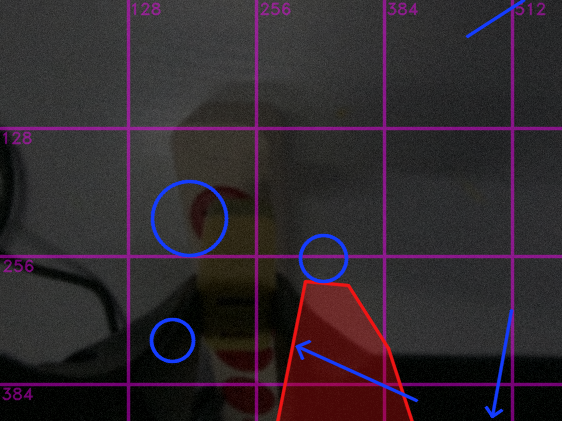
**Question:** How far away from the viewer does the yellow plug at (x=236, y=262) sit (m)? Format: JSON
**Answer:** {"result_m": 0.131}

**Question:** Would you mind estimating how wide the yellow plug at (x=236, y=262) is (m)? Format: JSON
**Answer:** {"result_m": 0.025}

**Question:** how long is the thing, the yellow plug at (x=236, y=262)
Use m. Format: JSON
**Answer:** {"result_m": 0.057}

